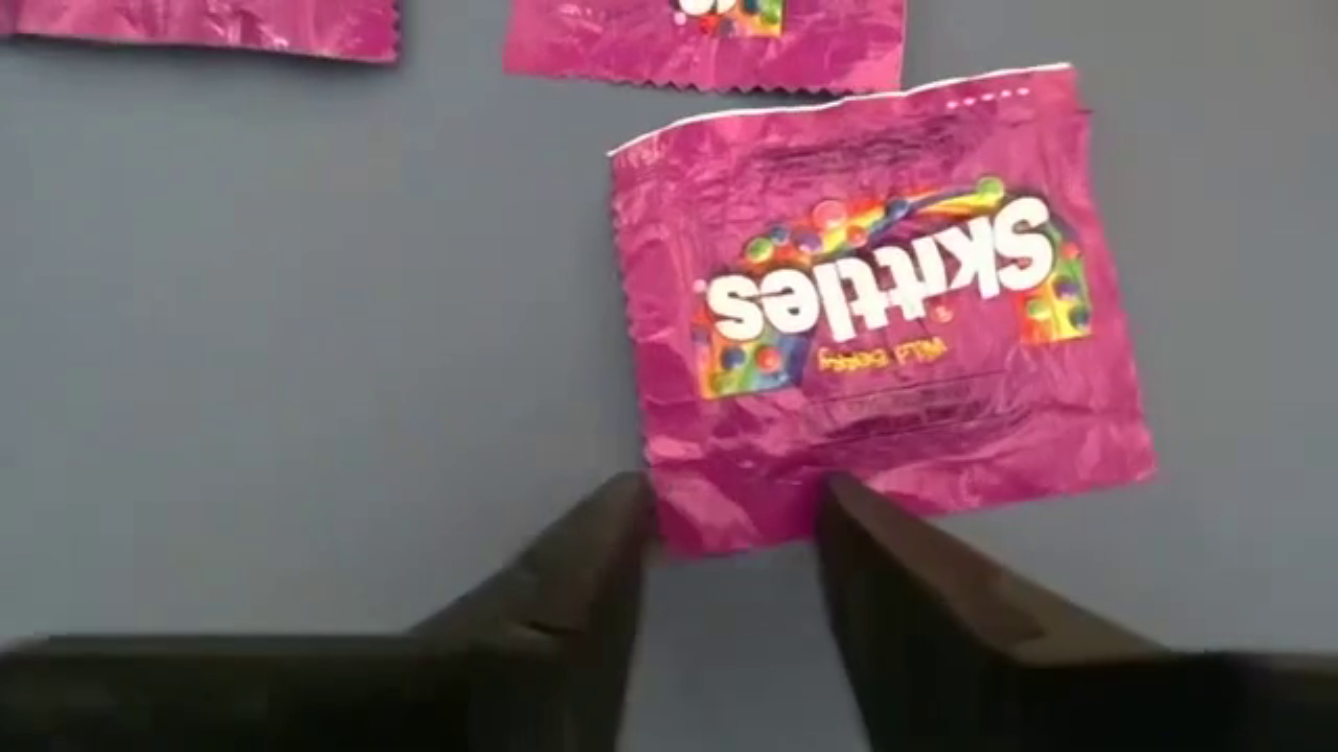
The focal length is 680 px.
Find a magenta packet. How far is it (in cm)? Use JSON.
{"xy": [736, 502], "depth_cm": 10.6}
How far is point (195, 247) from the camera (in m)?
0.114
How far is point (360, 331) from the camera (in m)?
0.112
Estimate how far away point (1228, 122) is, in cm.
11.9
